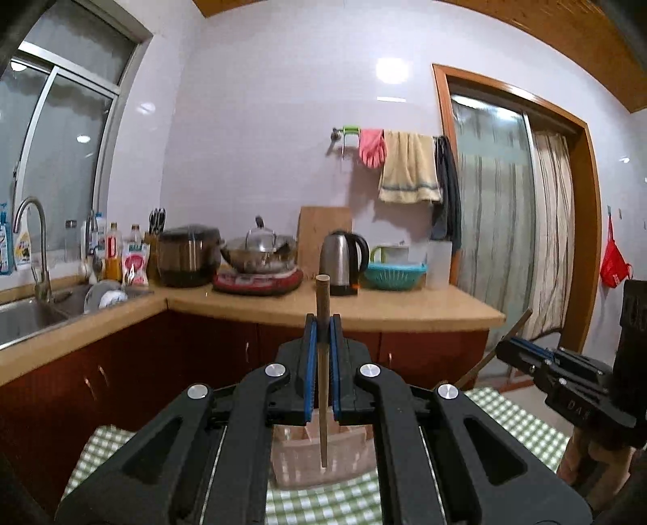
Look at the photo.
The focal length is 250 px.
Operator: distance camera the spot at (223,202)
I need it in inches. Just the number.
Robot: 50.0
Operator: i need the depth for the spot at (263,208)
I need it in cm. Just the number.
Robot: 125.0
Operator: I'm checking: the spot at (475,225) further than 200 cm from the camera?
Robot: No.
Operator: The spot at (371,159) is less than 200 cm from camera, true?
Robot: Yes.
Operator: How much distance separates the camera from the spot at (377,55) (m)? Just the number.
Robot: 1.095
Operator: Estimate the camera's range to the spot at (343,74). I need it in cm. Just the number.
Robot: 113.1
